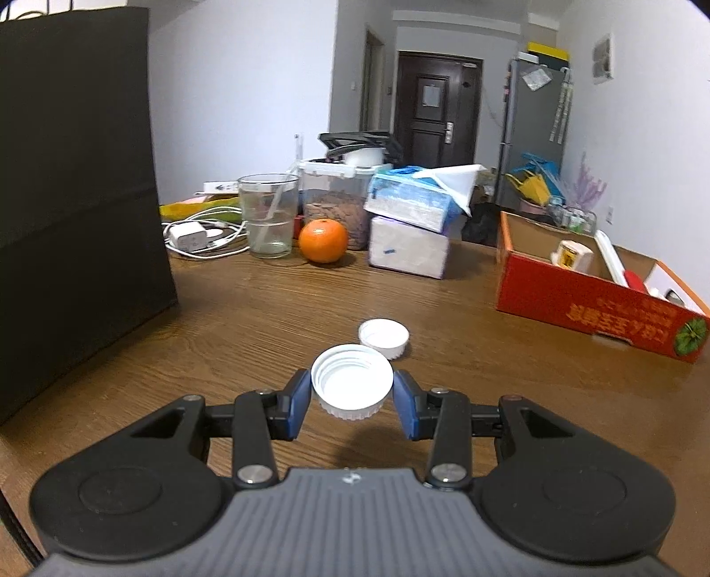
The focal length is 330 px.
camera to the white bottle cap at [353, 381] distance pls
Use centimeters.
14.4
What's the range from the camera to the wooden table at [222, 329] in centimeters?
29.7
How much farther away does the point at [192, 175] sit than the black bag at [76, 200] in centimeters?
277.4
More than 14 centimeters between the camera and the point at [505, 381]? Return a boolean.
True
